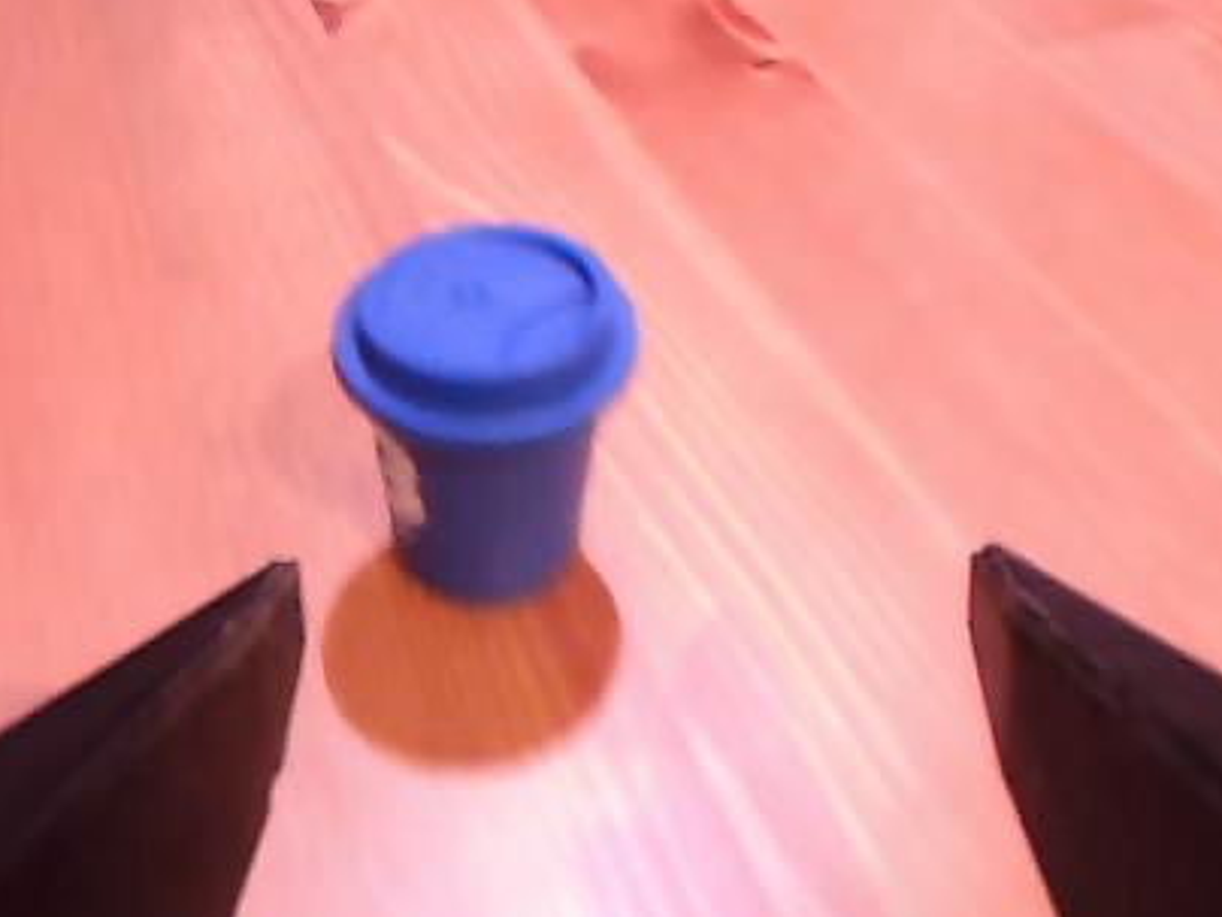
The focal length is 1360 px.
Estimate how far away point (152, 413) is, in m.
0.204
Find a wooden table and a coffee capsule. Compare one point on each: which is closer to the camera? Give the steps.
Wooden table: pixel (960, 98), depth ~ 28.5 cm
Coffee capsule: pixel (479, 410), depth ~ 15.2 cm
Compare the depths: 15.2 < 28.5
Answer: coffee capsule
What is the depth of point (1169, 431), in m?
0.210
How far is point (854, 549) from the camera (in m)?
0.188
